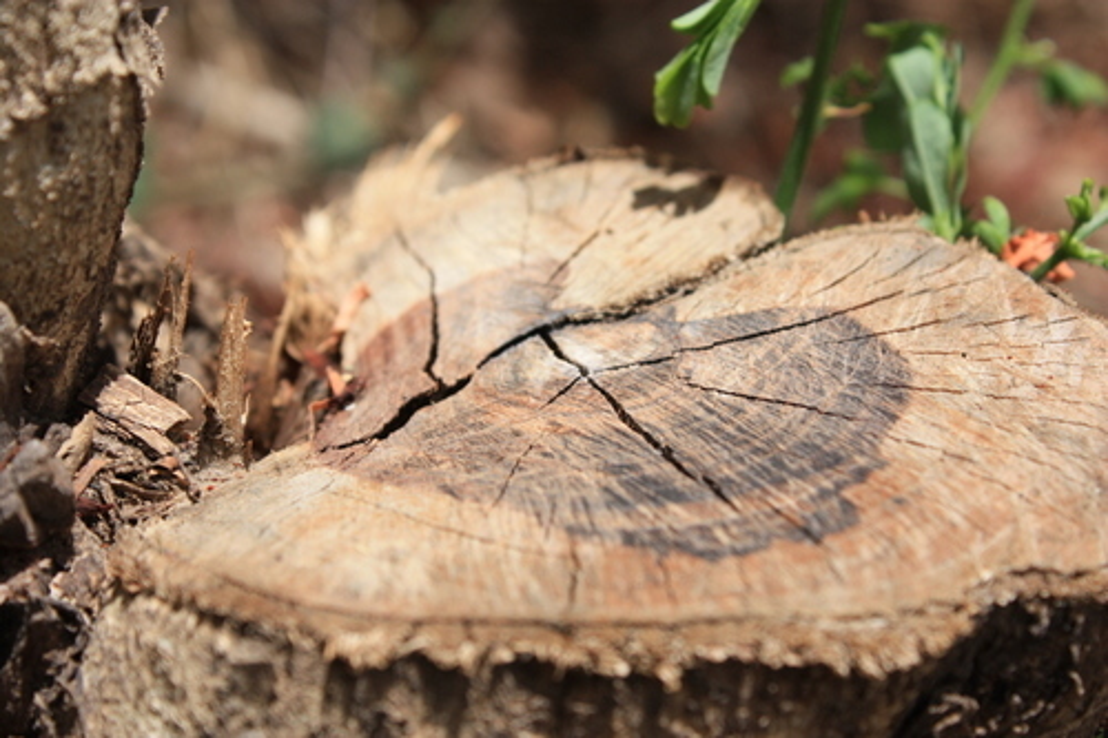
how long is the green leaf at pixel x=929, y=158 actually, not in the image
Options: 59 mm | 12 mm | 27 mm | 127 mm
27 mm

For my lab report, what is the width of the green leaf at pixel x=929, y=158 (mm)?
9 mm

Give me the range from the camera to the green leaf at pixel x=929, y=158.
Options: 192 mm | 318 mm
318 mm

